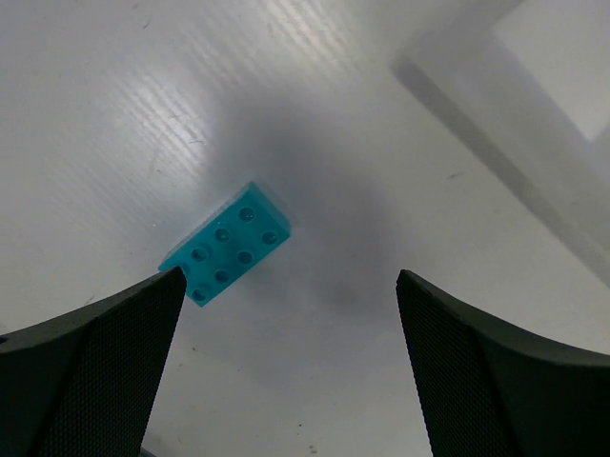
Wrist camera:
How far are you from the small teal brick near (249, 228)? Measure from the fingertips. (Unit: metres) The distance separating the small teal brick near (249, 228) from the fingertips is 0.047 metres.
